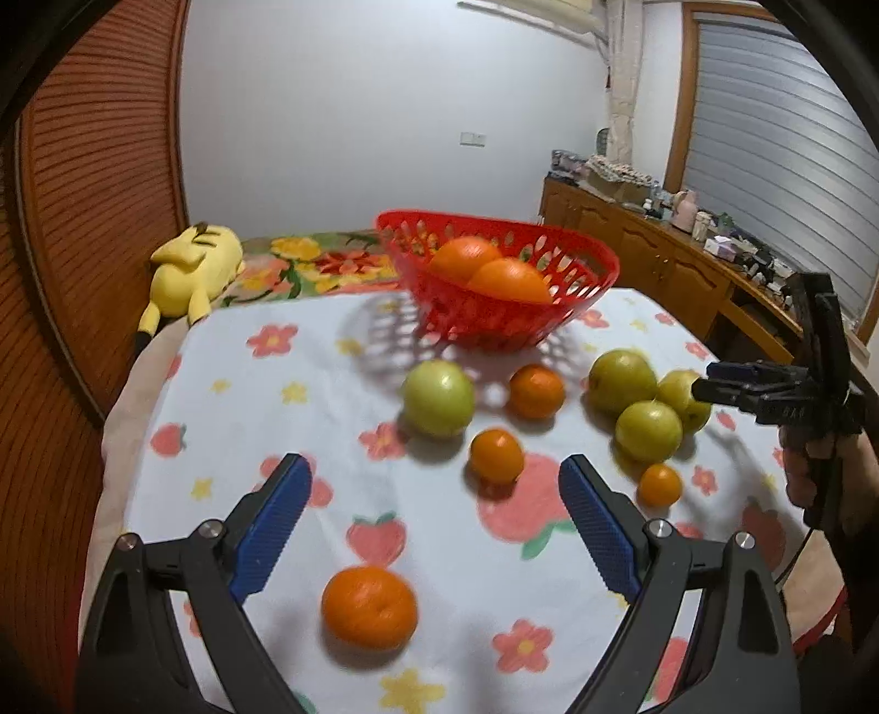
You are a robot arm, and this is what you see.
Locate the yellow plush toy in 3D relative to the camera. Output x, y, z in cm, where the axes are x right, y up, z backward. (-62.6, 26.2, -68.8)
